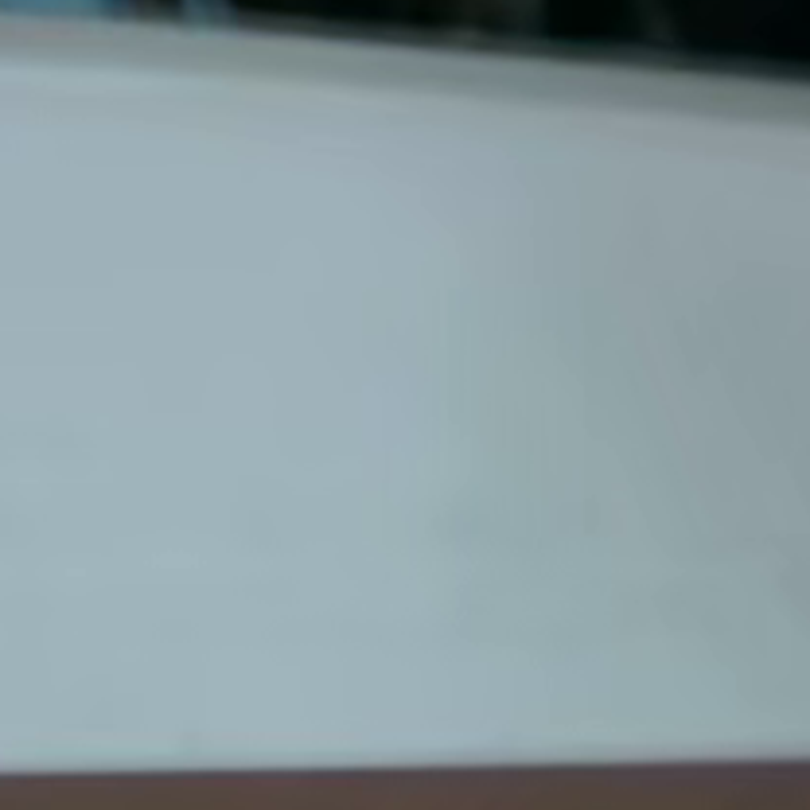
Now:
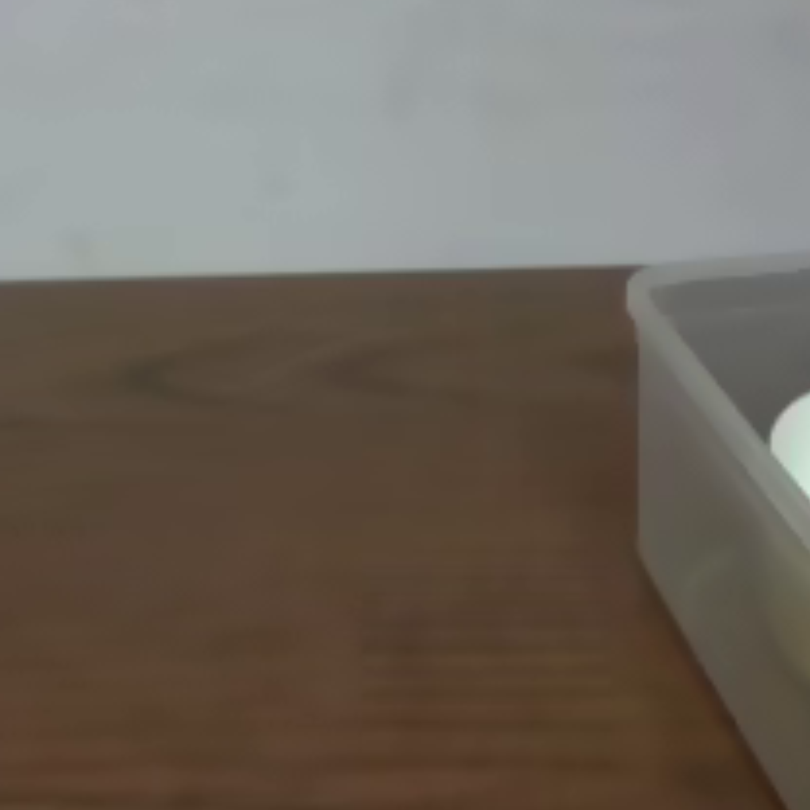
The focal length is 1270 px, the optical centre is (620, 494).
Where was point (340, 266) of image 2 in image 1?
[411, 759]
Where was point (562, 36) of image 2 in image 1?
[611, 587]
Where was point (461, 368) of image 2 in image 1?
out of view
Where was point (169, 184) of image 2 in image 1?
[274, 694]
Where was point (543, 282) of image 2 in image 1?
[584, 779]
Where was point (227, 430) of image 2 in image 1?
out of view
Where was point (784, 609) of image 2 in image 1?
out of view
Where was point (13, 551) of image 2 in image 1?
out of view
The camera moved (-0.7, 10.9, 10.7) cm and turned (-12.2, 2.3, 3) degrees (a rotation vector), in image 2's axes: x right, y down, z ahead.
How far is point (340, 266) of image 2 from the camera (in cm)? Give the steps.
Same point in image 1: (411, 759)
Lens distortion: small
Without the rotation = (411, 759) rotated by (12.2, -2.3, -3) degrees = (370, 497)
Disparity in y = 497 - 266 = 231 px
Pixels from centre = 497 - 494 = 3 px
Depth = (focal length * move down - pixels from centre * move ahead) / disparity = (1270 * 10.9 - 3 * 10.7) / 231 = (13843 - 32.1) / 231 = 13810.9 / 231 = 59.8 cm
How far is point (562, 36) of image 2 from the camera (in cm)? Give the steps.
Same point in image 1: (611, 587)
Lens distortion: small
Without the rotation = (611, 587) rotated by (12.2, -2.3, -3) degrees = (557, 317)
Disparity in y = 317 - 36 = 281 px
Pixels from centre = 317 - 494 = -177 px
Depth = (focal length * move down - pixels from centre * move ahead) / disparity = (1270 * 10.9 - (-177) * 10.7) / 281 = (13843 - (-1893.9)) / 281 = 15736.9 / 281 = 56.0 cm
